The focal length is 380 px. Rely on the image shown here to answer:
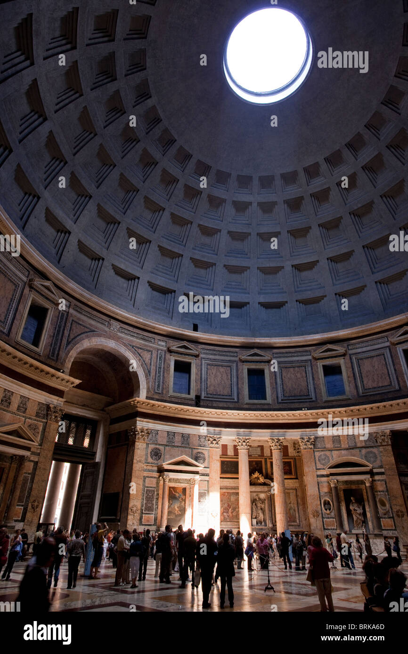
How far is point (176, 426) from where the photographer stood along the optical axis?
25000mm

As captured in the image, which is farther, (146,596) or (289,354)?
(289,354)

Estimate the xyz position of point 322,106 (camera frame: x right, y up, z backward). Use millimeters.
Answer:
(8226, 15295, -26078)

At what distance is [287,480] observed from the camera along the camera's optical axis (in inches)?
1072

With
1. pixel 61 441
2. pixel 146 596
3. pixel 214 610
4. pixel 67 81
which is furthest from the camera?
pixel 61 441

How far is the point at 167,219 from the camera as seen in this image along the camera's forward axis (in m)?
28.7

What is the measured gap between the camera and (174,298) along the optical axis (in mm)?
28969

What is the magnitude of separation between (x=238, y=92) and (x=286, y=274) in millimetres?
13538

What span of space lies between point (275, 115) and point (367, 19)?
23.6 ft

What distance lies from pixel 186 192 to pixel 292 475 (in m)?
22.6

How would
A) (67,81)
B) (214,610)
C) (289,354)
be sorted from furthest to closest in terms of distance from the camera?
(289,354), (67,81), (214,610)

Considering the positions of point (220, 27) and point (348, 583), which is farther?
point (220, 27)

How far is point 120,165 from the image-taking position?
25188 mm

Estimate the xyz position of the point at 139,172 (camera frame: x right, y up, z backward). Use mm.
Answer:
(-4565, 10907, -26578)

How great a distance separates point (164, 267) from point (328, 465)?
18207mm

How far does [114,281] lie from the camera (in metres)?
26.5

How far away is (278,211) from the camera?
30.2m

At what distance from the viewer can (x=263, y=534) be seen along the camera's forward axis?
608 inches

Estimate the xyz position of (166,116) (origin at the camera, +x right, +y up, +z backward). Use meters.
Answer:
(-2.58, 14.28, -25.61)

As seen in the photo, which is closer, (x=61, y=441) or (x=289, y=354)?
(x=61, y=441)

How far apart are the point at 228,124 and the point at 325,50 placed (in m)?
7.52

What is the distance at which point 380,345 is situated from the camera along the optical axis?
86.2 feet

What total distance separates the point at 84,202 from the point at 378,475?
25.2 metres
